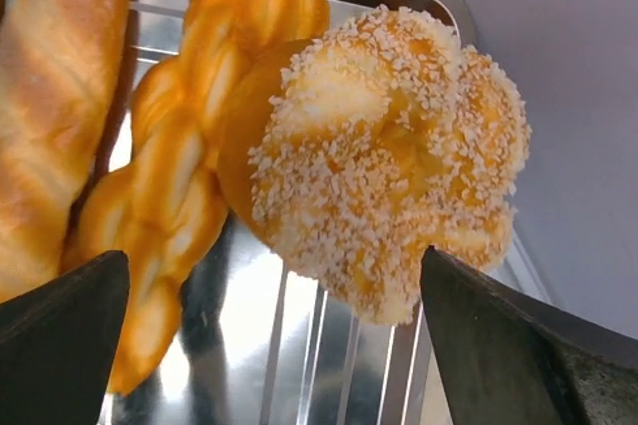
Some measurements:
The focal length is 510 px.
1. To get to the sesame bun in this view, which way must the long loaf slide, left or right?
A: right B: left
A: right
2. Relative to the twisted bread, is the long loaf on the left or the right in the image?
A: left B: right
A: left
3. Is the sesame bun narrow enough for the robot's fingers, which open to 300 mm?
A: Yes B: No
A: Yes
